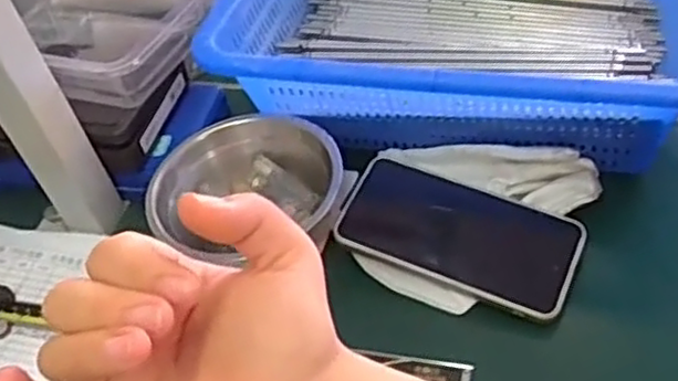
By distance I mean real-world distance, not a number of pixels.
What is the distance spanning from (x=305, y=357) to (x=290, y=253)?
1.52 inches

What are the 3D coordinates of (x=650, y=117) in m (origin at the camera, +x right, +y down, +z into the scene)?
(0.192, -0.045, 0.443)

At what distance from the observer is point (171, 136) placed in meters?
0.576

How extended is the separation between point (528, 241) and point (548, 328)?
0.056 meters

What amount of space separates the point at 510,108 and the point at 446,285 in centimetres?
12.2

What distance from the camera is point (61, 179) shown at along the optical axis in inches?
20.30

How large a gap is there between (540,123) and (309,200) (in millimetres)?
169

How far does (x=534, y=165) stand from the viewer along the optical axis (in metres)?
0.500

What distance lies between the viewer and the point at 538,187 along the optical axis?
1.629 ft

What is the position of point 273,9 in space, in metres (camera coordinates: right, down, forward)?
(-0.050, -0.143, 0.592)

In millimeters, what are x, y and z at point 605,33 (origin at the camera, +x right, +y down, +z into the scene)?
(203, -119, 549)

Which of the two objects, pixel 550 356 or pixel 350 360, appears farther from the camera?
pixel 550 356

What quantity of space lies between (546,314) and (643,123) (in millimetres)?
137

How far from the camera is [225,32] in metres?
0.534

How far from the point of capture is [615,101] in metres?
0.444

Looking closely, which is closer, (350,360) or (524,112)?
(350,360)

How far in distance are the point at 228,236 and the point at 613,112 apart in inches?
11.13

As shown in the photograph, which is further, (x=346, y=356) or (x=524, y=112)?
(x=524, y=112)

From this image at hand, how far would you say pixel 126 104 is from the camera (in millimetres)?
525

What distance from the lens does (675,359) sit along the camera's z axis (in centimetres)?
42.1

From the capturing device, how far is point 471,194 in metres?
0.491
